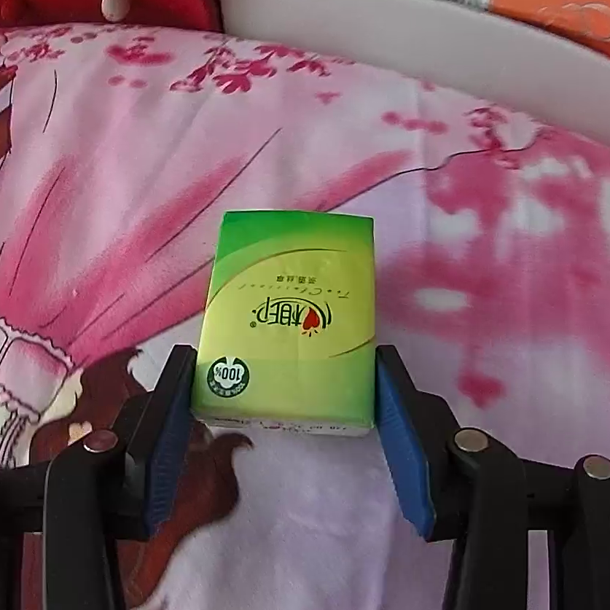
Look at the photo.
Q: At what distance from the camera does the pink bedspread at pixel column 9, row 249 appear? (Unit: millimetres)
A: ~167 millimetres
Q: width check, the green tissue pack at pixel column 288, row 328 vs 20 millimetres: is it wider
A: yes
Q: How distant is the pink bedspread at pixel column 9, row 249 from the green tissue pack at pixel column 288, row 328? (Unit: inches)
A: ~5.2 inches
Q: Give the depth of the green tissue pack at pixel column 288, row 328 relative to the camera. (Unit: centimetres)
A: ~11.3 centimetres
